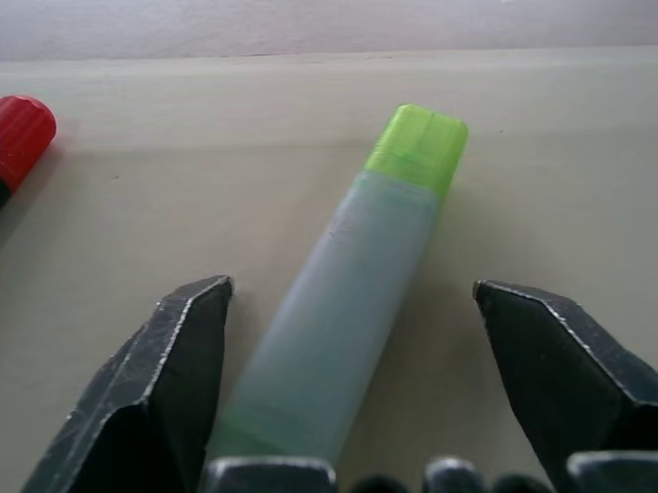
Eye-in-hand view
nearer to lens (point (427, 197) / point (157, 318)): point (157, 318)
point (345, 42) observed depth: 19 cm
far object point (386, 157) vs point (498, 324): point (386, 157)
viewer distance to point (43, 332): 10 cm
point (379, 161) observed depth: 11 cm
